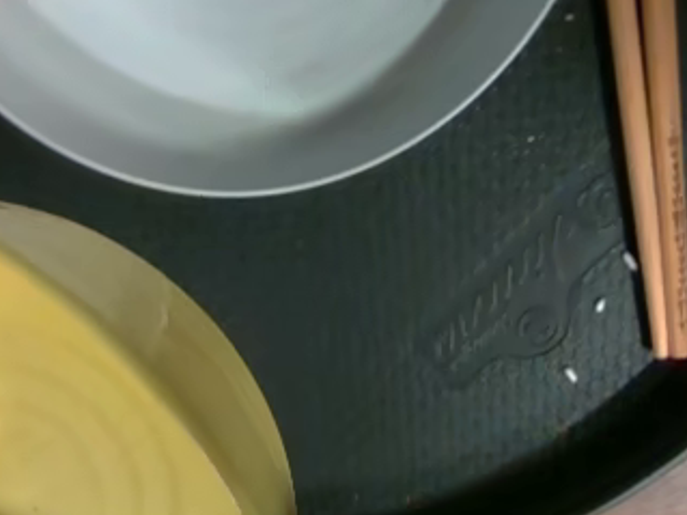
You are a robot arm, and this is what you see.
Find the depth of the surface at column 321, row 5. Reply in plain English.
Around 7.9 inches.
Quick one: depth of the surface at column 190, row 121? Reply in plain English.
Around 8.1 inches.
Can you tell how far the surface at column 651, row 341 is from the camera? Reply in plain English.
The camera is 9.3 inches from the surface at column 651, row 341.
how far away is the surface at column 306, row 272 from the camera in this shot
Reply in plain English.
8.9 inches or so.
Estimate the distance between the camera and the surface at column 580, row 492. Reply in plain English.
Its depth is about 9.5 inches.
Is the surface at column 655, row 449 less than 4 inches from the camera? Write 1 for yes and 0 for no.
0
